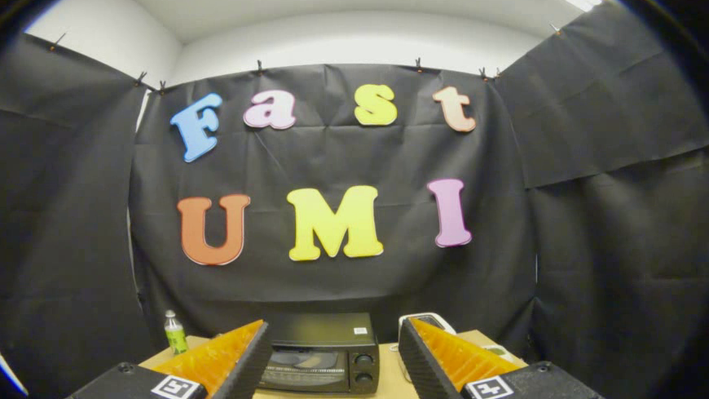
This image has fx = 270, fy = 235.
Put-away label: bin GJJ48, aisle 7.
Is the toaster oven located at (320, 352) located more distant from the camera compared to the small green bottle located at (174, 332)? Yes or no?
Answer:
no
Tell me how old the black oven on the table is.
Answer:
The photo doesn't show how old the oven is, so I can't tell.
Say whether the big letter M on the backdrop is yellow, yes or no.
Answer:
Yes, it's yellow.
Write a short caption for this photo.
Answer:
A gripper faces a small black oven beneath colourful letters pinned to a dark cloth backdrop.
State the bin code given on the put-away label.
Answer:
GJJ48
